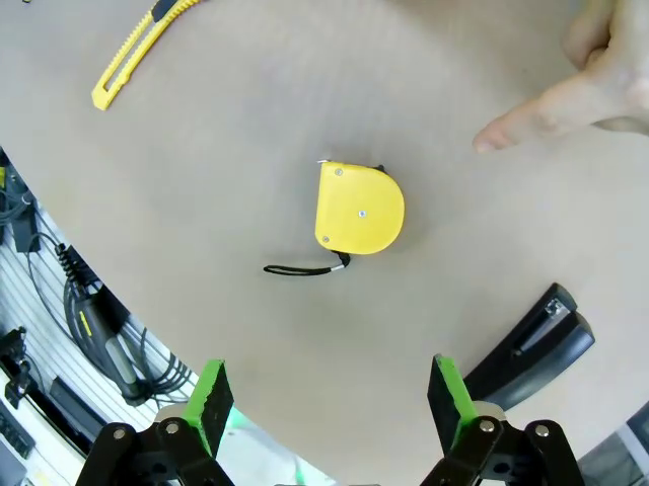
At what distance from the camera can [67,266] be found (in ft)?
1.41

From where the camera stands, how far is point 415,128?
0.24 metres

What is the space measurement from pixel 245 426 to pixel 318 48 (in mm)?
488

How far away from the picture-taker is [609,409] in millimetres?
281

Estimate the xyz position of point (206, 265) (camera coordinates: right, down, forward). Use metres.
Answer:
(-0.095, 0.011, 0.285)

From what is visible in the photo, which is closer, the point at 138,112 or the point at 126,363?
the point at 138,112

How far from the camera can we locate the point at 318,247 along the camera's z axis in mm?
269

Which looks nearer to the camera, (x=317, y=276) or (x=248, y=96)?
(x=248, y=96)

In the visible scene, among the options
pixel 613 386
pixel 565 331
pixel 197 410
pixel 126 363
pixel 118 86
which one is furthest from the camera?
pixel 126 363

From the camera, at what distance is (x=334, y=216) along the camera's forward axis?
9.42 inches

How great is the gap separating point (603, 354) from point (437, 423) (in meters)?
0.27

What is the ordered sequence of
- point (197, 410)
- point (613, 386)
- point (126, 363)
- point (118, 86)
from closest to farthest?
point (197, 410)
point (118, 86)
point (613, 386)
point (126, 363)

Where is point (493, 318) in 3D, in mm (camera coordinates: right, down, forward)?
(133, 53, 268)

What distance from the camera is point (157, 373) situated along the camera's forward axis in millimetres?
511

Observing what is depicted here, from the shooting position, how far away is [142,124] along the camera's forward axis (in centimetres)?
25.8

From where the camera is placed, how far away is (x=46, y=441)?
0.54 meters

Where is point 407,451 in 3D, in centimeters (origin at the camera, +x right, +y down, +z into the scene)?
(8.0, 19.5, 31.6)

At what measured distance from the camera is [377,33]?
0.22 m

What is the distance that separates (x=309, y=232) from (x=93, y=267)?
21.4 cm

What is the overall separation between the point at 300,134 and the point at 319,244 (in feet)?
0.27

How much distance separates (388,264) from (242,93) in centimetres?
16.4

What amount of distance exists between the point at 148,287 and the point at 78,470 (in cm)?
61.3
